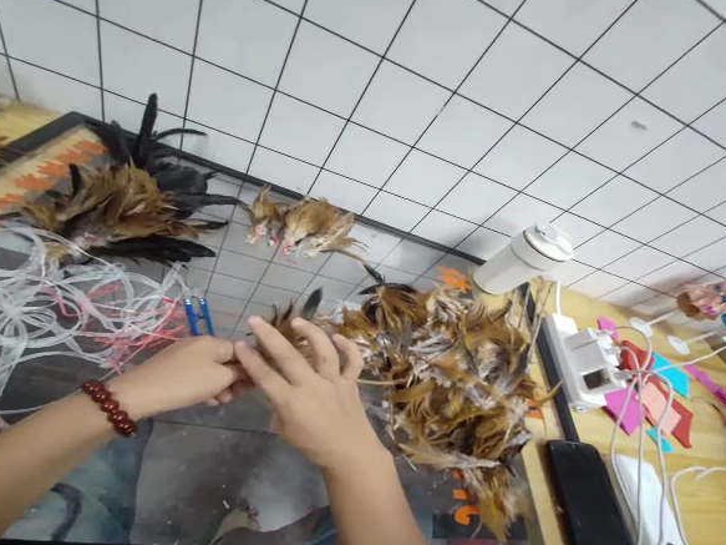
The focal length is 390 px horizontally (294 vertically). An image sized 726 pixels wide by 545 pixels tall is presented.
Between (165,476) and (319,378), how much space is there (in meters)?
0.919

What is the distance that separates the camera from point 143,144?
1.388 feet

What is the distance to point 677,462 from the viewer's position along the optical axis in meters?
0.572

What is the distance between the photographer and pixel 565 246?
23.83 inches

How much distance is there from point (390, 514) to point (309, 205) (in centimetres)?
47.1

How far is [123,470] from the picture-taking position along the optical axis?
0.471m

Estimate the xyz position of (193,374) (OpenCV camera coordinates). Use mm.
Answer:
(-120, 96, 275)

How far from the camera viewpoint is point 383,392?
42.3 cm

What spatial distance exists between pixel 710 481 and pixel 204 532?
100.6 centimetres

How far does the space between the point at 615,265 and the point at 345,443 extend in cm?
75.4

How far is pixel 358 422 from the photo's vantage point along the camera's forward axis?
304mm

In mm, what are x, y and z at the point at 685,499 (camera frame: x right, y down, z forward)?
(479, 445, 532)

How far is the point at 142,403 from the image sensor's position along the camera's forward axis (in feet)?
0.818

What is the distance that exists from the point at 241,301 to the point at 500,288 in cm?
59.9

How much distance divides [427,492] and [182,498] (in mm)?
819

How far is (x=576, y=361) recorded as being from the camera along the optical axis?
59.4 cm

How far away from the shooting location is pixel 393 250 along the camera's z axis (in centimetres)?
75.3

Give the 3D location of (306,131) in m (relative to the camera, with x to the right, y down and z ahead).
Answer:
(-0.077, -0.255, 0.570)
